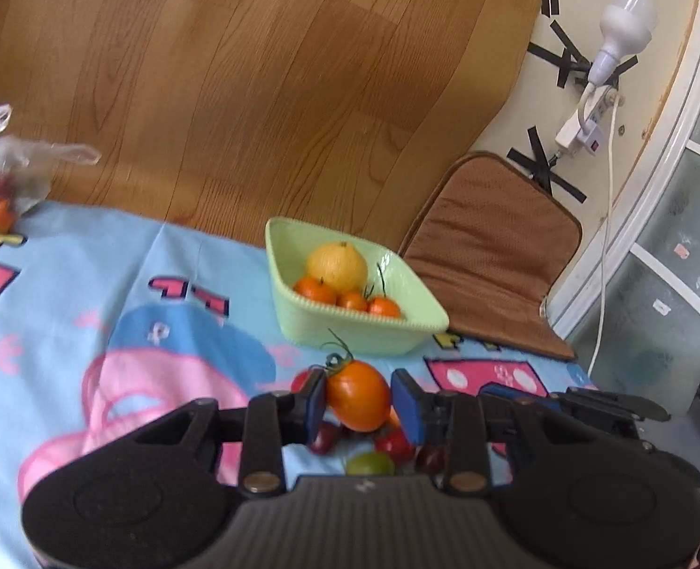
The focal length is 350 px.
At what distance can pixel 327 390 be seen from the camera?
0.476ft

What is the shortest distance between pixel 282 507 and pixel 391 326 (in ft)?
0.769

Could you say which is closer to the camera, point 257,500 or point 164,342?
point 257,500

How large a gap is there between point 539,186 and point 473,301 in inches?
8.93

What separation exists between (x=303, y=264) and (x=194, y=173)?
0.603ft

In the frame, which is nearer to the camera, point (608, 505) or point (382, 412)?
point (608, 505)

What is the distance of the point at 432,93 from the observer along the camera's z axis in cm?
37.7

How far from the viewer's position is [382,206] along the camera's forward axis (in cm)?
48.6

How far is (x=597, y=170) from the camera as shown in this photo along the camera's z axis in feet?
1.714

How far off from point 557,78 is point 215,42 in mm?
488

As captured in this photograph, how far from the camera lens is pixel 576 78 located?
1.305ft

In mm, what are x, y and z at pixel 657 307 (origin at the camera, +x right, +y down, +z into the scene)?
(587, 38, 476)

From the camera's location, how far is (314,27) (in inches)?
12.15

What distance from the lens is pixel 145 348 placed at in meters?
0.212

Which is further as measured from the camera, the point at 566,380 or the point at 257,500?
the point at 566,380

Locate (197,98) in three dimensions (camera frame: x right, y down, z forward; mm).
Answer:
(-178, -215, 336)

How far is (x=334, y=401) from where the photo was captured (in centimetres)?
14.4

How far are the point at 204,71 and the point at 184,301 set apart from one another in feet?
0.855

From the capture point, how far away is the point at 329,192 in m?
0.456

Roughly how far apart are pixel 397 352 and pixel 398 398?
0.192 m

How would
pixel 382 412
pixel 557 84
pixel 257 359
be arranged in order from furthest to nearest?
pixel 557 84 > pixel 257 359 > pixel 382 412

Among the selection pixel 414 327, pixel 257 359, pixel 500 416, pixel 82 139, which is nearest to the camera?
pixel 500 416

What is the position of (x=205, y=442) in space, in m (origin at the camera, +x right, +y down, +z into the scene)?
(-0.036, 0.038, 0.074)
